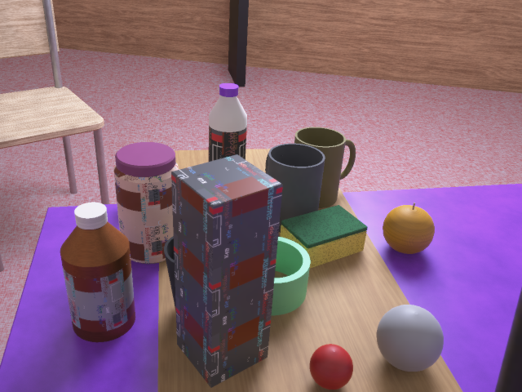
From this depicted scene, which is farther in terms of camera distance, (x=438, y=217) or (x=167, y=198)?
(x=438, y=217)

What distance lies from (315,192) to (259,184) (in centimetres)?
30.1

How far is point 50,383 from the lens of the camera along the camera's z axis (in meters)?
0.496

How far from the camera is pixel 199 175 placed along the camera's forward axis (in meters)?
0.438

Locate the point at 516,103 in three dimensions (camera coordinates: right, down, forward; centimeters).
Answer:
(177.9, -64.4, 356.4)

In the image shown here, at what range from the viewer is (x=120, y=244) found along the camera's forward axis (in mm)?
515

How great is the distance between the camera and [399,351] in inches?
19.76

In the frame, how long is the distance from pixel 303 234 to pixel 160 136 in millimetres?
2171

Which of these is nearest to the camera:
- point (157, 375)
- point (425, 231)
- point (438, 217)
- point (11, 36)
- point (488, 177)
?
point (157, 375)

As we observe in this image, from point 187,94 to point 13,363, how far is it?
116.20 inches

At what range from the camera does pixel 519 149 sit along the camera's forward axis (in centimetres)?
285.9

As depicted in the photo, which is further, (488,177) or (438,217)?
(488,177)

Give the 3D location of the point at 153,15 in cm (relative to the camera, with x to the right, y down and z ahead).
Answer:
(-81.5, -137.3, 389.2)

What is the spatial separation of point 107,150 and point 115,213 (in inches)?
73.95

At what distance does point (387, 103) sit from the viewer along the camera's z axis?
134.14 inches

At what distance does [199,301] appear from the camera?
0.468 m

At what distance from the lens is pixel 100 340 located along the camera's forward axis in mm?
543
